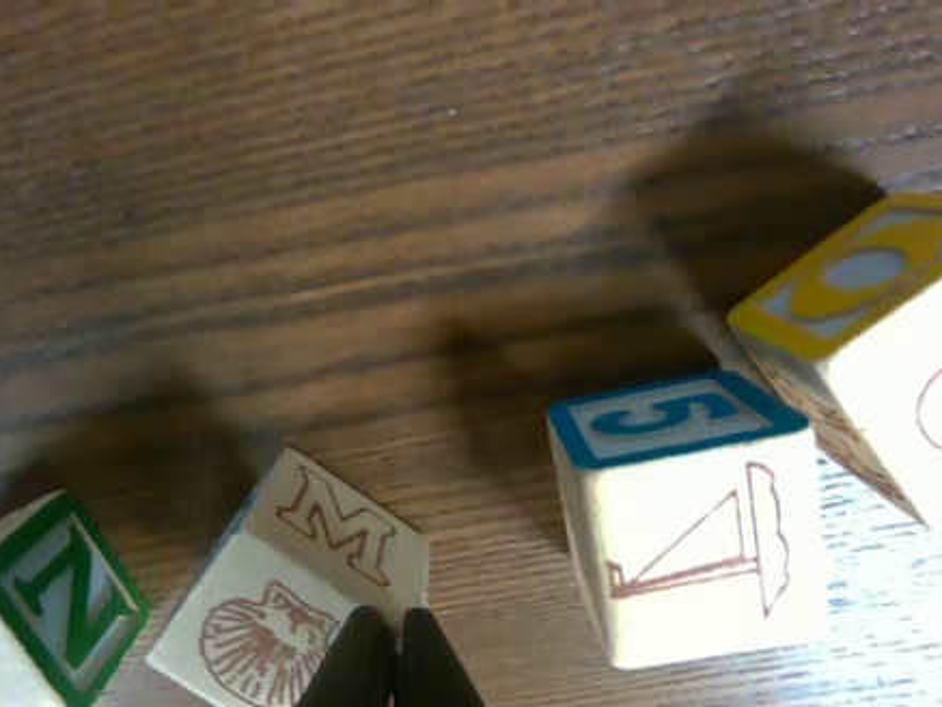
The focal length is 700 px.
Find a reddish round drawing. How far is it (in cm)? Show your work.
Location: (268, 636)
Opposite edges: (231, 691), (294, 593)
Size in pixels = √((294 - 231)² + (691 - 593)²) = 117 px
Actual size ≈ 1.6 cm
Distance = focal length · actual size / size in pixels = 700 · 1.6 / 117 = 9.6 cm
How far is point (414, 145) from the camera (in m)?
0.108
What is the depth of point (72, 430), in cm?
12.4
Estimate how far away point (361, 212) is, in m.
0.111
